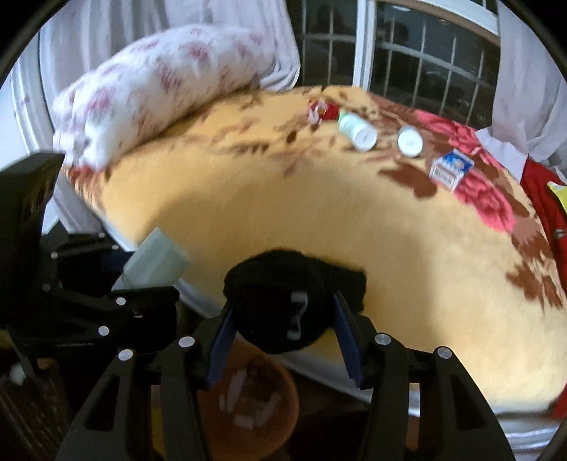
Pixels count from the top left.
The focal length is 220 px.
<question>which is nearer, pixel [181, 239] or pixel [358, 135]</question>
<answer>pixel [181, 239]</answer>
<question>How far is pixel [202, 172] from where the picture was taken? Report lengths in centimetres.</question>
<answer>about 25.3 cm</answer>
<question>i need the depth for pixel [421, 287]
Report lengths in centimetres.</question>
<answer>about 14.1 cm</answer>
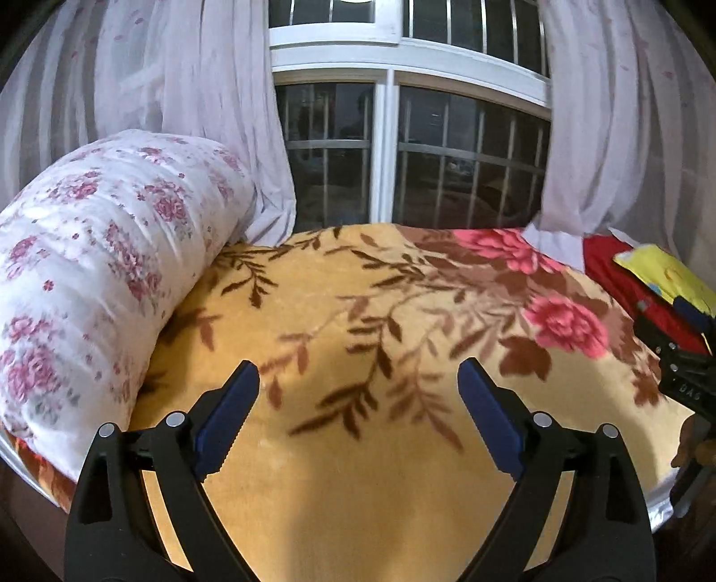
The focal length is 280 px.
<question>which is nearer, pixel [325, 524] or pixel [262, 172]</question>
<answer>pixel [325, 524]</answer>
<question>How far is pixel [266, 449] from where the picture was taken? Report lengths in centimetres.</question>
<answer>about 20.8 cm</answer>
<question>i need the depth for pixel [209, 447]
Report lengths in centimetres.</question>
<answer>about 6.5 cm</answer>
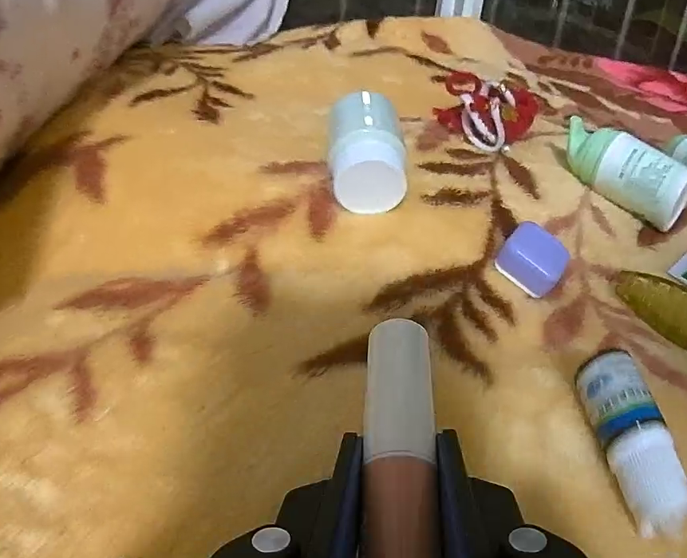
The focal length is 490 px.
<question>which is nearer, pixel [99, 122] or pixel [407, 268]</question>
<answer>pixel [407, 268]</answer>
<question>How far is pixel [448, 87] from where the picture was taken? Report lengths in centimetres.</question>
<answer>about 32.6 cm</answer>
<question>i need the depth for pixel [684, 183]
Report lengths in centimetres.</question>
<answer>about 24.1 cm</answer>
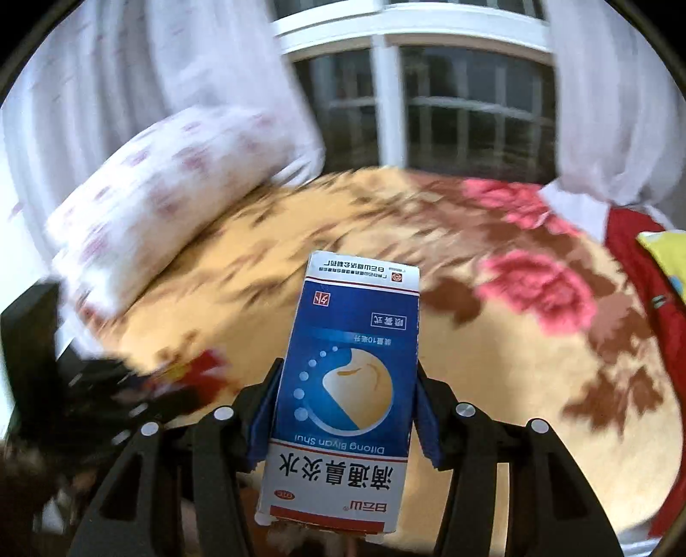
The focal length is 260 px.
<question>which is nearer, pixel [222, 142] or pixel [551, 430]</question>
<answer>pixel [551, 430]</answer>
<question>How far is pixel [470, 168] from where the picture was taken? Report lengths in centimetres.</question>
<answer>about 64.8 cm</answer>
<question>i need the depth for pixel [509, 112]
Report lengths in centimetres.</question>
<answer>about 47.8 cm</answer>
